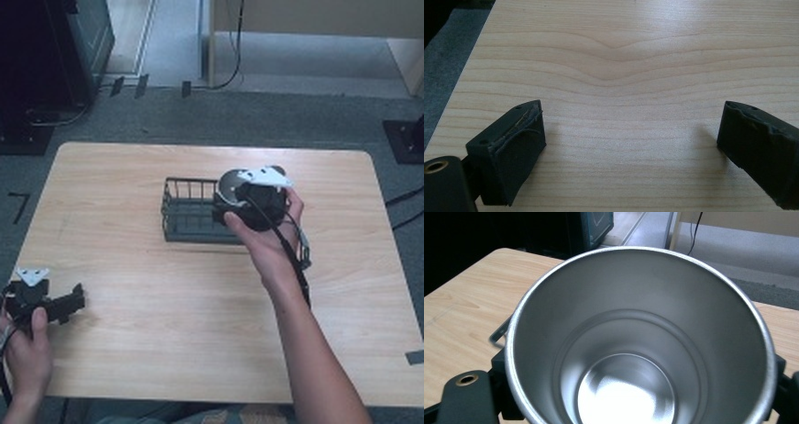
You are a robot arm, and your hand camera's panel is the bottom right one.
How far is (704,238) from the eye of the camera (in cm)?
193.3

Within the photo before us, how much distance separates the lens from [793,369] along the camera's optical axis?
0.909ft

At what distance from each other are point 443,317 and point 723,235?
89.79 inches

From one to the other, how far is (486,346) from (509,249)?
0.303 metres

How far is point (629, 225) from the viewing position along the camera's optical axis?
6.877 feet

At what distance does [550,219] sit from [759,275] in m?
1.600

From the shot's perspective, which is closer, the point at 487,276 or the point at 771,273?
the point at 487,276

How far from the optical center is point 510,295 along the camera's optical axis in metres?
0.392

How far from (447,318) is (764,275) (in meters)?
1.933

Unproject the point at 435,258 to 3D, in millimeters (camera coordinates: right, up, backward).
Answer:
(-839, 284, -937)

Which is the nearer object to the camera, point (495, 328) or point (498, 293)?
point (495, 328)

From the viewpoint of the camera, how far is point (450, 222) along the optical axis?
960 mm

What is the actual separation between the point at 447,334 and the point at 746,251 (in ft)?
7.062

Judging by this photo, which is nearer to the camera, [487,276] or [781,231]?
[487,276]

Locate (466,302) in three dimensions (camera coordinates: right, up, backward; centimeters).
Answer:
(-28.0, 3.0, -38.0)

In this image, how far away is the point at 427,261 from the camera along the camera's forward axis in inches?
35.81

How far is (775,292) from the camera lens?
4.644ft

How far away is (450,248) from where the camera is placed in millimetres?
986

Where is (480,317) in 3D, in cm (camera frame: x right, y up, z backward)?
(-23.4, 0.0, -35.2)

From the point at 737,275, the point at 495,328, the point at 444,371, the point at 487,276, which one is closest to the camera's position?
the point at 444,371

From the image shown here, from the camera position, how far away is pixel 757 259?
5.528 ft

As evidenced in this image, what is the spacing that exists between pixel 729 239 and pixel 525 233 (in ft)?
5.957

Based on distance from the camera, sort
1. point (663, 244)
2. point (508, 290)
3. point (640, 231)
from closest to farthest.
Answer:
1. point (508, 290)
2. point (663, 244)
3. point (640, 231)
